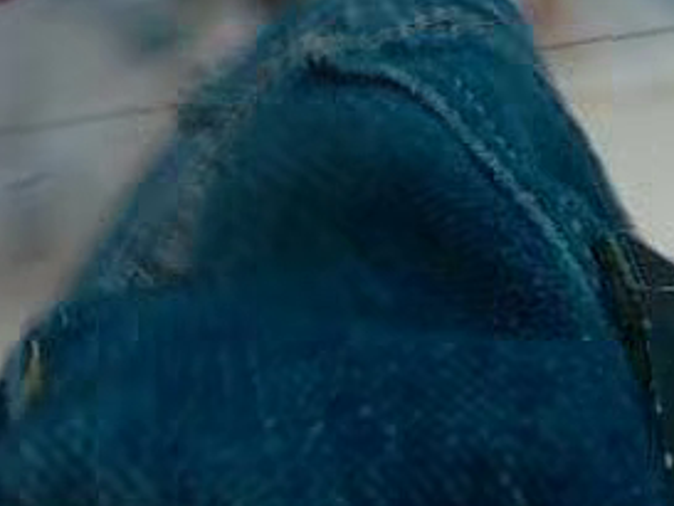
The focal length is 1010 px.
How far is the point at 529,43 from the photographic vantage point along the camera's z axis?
0.14m

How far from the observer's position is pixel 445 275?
92 millimetres

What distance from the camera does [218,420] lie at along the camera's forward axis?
7.0 cm

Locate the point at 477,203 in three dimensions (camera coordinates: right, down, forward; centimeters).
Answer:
(1.3, -0.5, 9.6)

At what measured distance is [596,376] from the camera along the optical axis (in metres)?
0.08

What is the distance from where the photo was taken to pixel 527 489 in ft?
0.22

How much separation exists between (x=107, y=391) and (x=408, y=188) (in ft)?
0.12

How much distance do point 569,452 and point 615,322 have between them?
2.5 cm

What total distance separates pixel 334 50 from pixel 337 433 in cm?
5.7

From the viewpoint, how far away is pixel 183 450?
69mm

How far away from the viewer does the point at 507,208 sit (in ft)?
0.32

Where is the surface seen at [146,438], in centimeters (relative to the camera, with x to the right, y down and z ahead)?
(-1.2, 1.2, 7.0)

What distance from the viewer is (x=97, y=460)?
6.9cm

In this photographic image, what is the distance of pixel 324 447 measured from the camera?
69 millimetres

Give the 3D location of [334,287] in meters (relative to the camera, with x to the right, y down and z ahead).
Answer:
(0.000, 0.003, 0.092)
